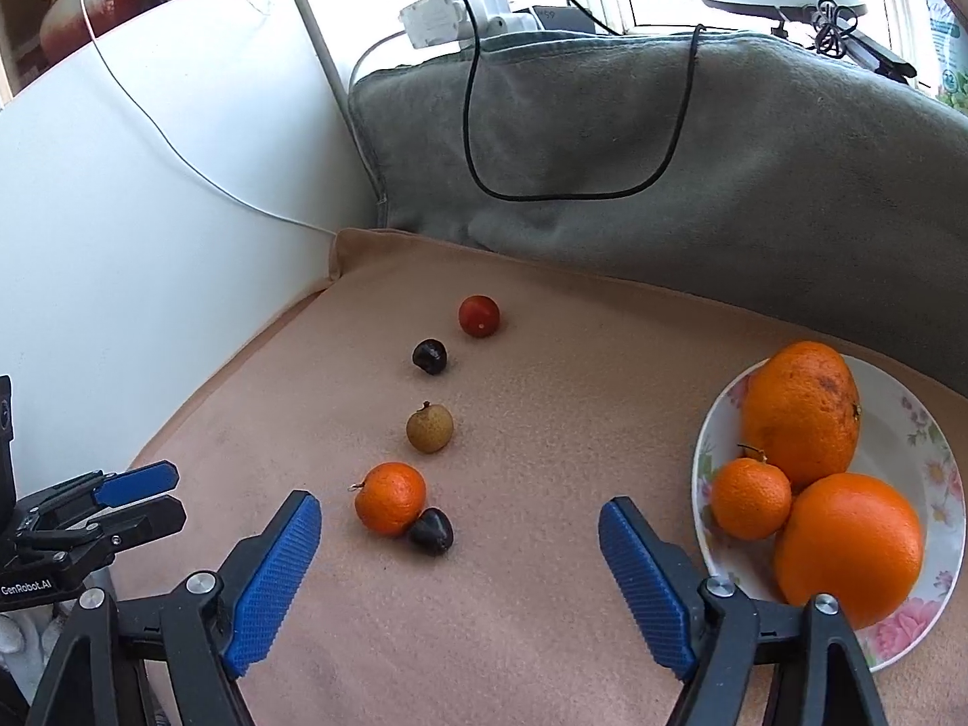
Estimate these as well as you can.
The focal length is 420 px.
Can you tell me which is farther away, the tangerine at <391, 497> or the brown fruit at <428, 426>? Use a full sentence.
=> Between the tangerine at <391, 497> and the brown fruit at <428, 426>, the more distant from the lens is the brown fruit.
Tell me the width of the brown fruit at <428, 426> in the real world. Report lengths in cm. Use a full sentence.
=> The physical width of the brown fruit at <428, 426> comes out to 3.0 cm.
